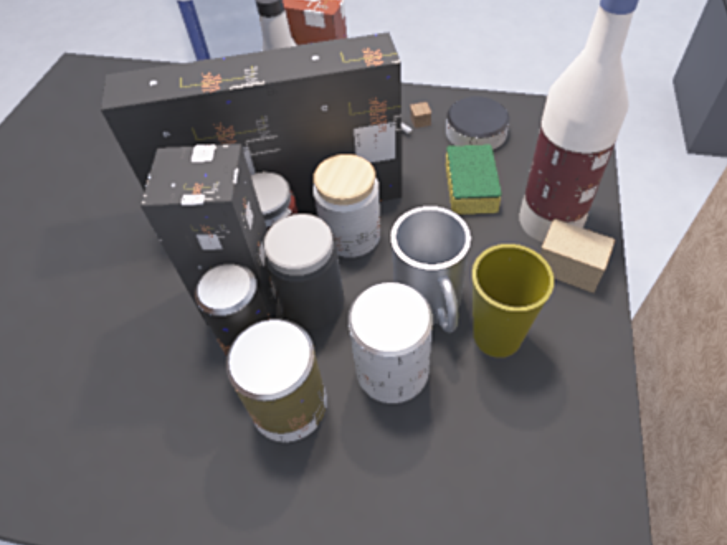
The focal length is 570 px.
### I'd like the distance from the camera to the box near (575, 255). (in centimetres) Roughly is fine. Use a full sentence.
The box near (575, 255) has a depth from the camera of 60 centimetres.

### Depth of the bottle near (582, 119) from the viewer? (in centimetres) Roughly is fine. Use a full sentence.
The bottle near (582, 119) has a depth from the camera of 52 centimetres.

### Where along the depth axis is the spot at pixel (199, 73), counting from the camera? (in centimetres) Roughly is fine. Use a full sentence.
Judging by eye, the spot at pixel (199, 73) is 56 centimetres from the camera.

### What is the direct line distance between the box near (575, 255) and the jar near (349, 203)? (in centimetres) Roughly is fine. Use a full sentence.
The Euclidean distance from the box near (575, 255) to the jar near (349, 203) measures 25 centimetres.

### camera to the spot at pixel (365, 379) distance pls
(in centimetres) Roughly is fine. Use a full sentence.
Looking through the camera, the spot at pixel (365, 379) is about 55 centimetres away.

